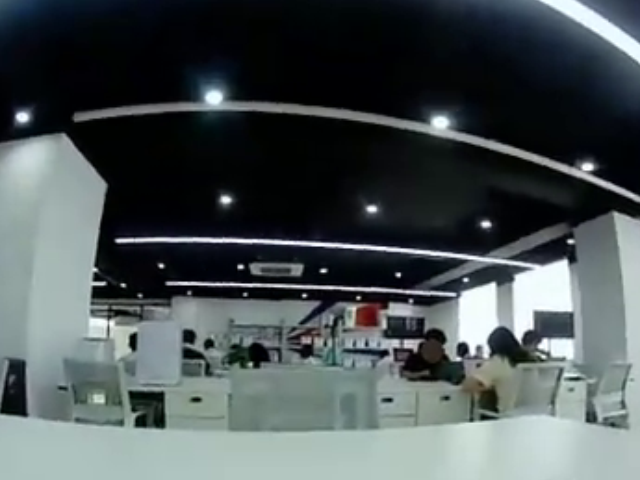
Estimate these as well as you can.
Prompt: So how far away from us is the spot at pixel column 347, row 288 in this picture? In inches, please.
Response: 211.7 inches

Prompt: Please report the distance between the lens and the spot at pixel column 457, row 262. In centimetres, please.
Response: 557.6 centimetres

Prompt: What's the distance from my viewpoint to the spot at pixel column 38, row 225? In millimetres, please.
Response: 2244 millimetres

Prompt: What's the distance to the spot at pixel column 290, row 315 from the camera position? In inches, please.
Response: 211.2 inches

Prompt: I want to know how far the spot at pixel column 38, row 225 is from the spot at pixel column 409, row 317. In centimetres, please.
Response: 451.1 centimetres

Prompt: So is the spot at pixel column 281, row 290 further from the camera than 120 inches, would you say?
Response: yep

